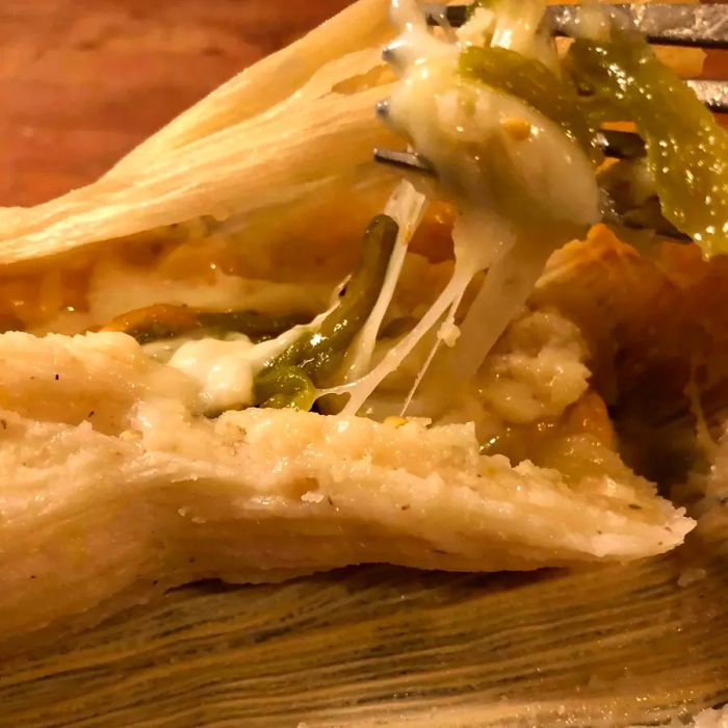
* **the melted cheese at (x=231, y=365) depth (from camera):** 200 mm
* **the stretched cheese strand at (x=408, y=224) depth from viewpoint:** 207 mm
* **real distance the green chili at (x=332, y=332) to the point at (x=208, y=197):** 27 mm
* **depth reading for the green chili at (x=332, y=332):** 202 mm
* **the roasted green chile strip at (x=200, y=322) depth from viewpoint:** 211 mm
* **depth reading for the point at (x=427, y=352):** 204 mm
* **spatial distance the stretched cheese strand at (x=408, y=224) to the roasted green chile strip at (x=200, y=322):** 34 mm
